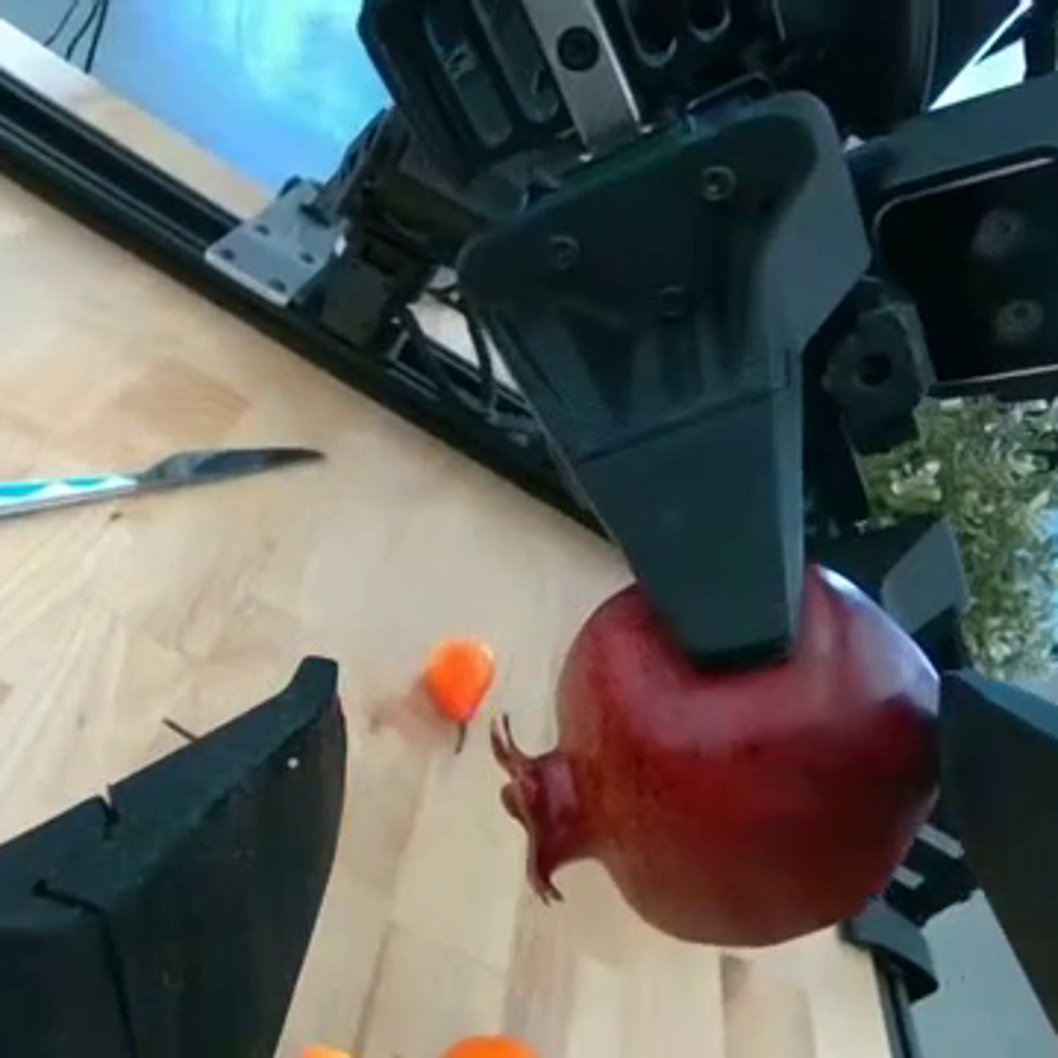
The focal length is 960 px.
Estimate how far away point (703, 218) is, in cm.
13.7
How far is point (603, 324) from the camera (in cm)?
14.3
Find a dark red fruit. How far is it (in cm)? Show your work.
Position in the image: (753, 771)
Edge pixels: (503, 788), (935, 739)
Span in the image = √((935 − 503)² + (788 − 739)²) = 435 px
Physical span ≈ 5.0 cm
Distance = focal length × physical span / span in the image = 960 × 5.0 / 435 = 11.0 cm
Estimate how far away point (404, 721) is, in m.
0.38
